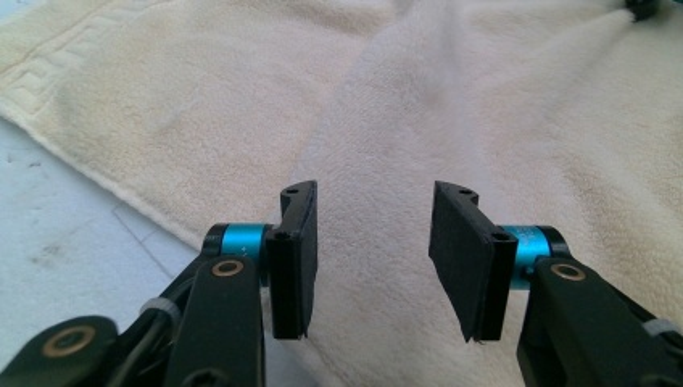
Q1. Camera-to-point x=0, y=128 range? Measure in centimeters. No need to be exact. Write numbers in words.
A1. nineteen centimetres

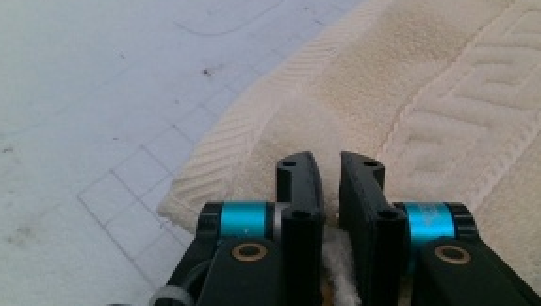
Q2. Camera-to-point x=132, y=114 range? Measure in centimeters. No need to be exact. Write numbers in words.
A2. twenty-three centimetres

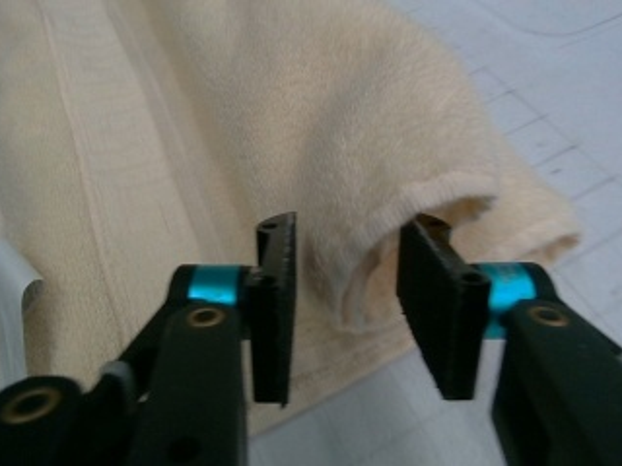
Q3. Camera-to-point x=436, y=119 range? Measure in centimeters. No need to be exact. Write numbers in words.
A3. eleven centimetres

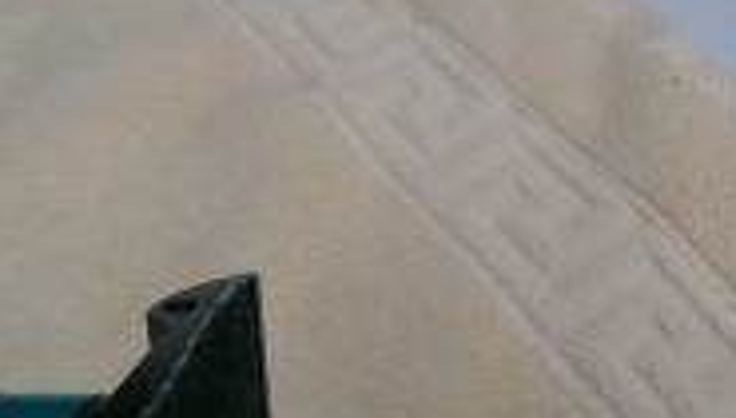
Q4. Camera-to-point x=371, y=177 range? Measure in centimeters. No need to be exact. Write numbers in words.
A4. twenty-two centimetres

